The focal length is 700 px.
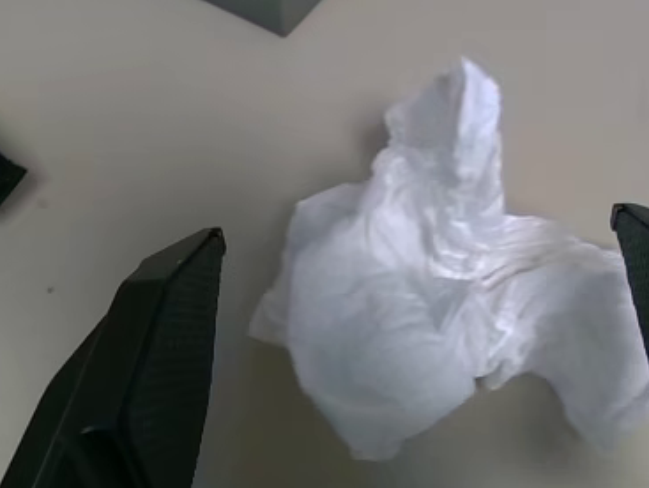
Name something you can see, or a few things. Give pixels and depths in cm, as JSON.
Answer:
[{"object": "crumpled white tissue", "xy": [457, 271], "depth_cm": 13.3}]

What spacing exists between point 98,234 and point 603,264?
109mm

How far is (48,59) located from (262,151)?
6.3 centimetres

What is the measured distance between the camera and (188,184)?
0.16 metres

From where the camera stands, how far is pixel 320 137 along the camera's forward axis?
169mm

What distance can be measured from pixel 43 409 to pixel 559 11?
177 millimetres

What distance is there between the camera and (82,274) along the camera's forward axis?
0.15 metres

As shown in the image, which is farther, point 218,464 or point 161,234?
point 161,234

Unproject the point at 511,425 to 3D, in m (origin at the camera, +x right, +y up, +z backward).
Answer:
(0.036, -0.035, -0.133)

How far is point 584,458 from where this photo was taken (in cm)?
12.9

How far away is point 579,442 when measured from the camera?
0.13 meters

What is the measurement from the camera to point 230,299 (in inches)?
5.72

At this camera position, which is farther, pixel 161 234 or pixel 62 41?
pixel 62 41

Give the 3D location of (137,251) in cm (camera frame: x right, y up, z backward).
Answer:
(-4.0, -0.2, -15.1)

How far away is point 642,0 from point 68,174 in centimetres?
17.2

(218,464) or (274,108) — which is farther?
(274,108)

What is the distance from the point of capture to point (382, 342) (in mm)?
118

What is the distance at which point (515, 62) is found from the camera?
186mm
